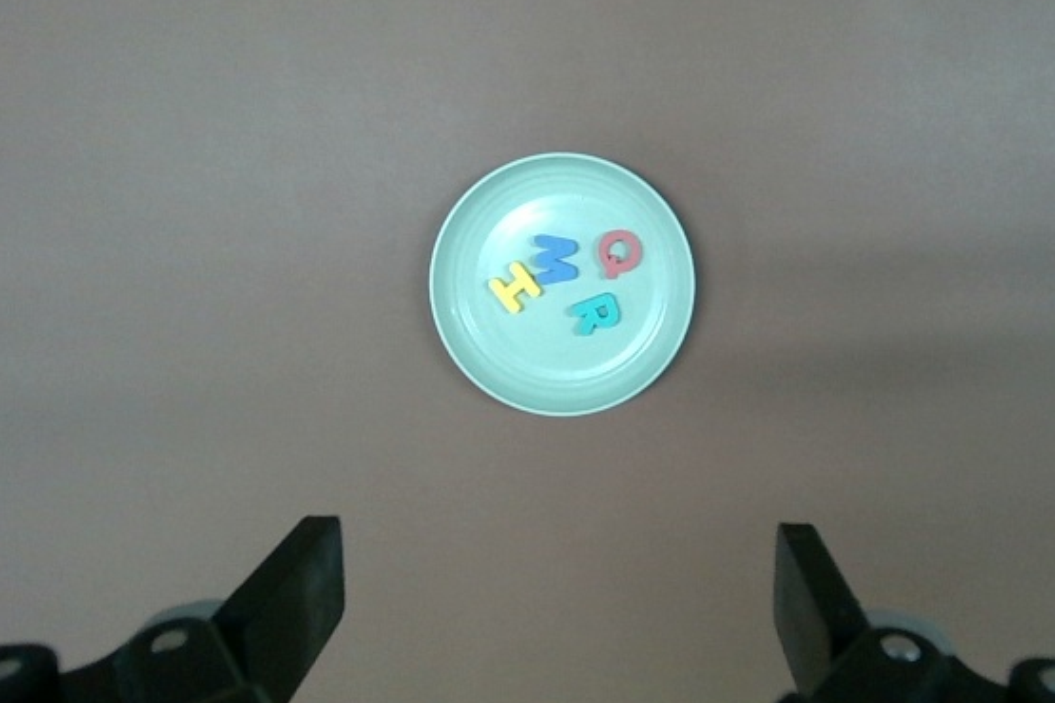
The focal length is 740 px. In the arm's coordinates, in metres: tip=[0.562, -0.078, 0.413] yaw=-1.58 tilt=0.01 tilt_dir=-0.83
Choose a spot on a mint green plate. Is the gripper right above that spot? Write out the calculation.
Mint green plate: at (590, 341)
Going straight down, the gripper lands at: (591, 318)
Offset right in the image ~ -0.002 m
Offset up in the image ~ -0.018 m
Image right, in the arm's axes = (cos(yaw), sin(yaw)) = (cos(-1.58), sin(-1.58)) = (-0.009, -1.000)
Image up, in the arm's axes = (-sin(yaw), cos(yaw)) = (1.000, -0.009)
Move = offset right * image right + offset up * image up = -0.002 * (-0.009, -1.000) + (-0.018) * (1.000, -0.009) = (-0.018, 0.002) m
Target = tip + move = (0.562, -0.078) + (-0.018, 0.002) = (0.544, -0.076) m
Length of the move = sqrt((-0.018)**2 + 0.002**2) = 0.018 m
Lined up (within 0.02 m)? 0.018 < 0.02, so yes
